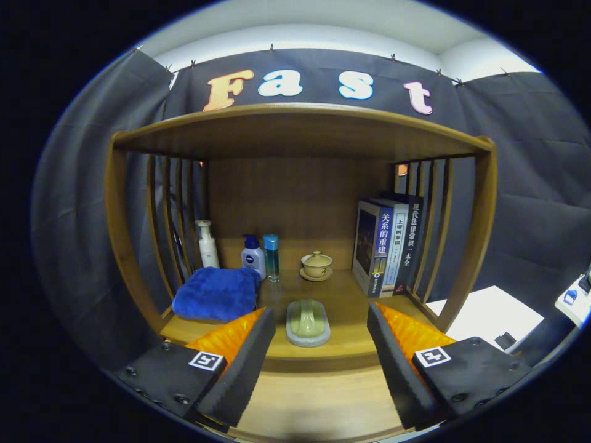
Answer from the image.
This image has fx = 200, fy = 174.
How distant is the point at (393, 287) from the green soap dish at pixel (308, 322) (m)? Use a full sentence.
The real-world distance between the green soap dish at pixel (308, 322) and the point at (393, 287) is approximately 0.234 m.
Which is farther out, the point at (415, 130) or the point at (386, 293)? Use a full sentence.
Between the point at (415, 130) and the point at (386, 293), the greater distance from the camera belongs to the point at (386, 293).
Check: the point at (414, 167) nearer than 0.2 m to camera? Yes or no?
no
Calculate the distance from the point at (391, 288) to the point at (386, 293). Answer in m. Use a full sentence.
The estimated distance from the point at (386, 293) to the point at (391, 288) is 0.019 m.
Depth order question: does the green soap dish at pixel (308, 322) come after the point at (393, 287) going away from the camera? Yes or no?
no
what is distance of the point at (364, 146) to the camera
Answer in m. Use a full sentence.
The z-distance from the camera to the point at (364, 146) is 0.314 m.
What depth does the camera see the point at (227, 113) at (m)? Use a full sentence.
The depth at the point at (227, 113) is 0.175 m.
